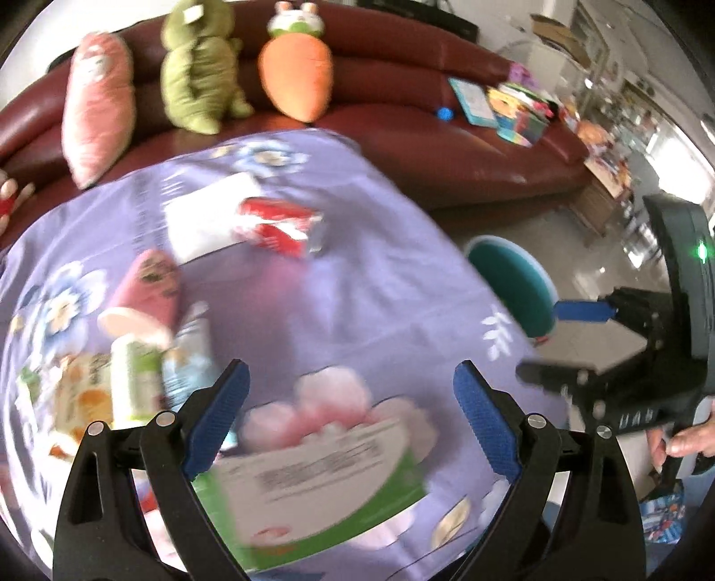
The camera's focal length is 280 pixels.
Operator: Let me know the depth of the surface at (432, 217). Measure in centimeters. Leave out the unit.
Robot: 78.5
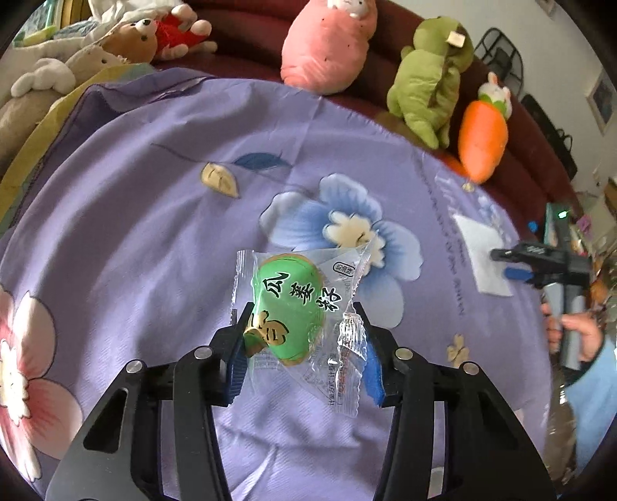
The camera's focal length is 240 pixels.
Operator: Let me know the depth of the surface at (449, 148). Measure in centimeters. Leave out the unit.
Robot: 72.5
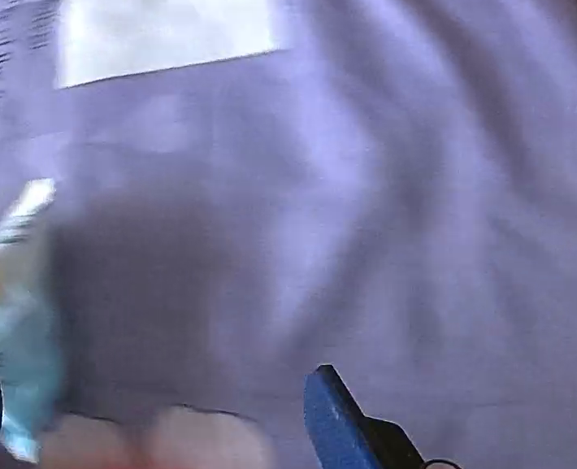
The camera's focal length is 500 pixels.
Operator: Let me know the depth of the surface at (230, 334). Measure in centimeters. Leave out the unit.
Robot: 22.3
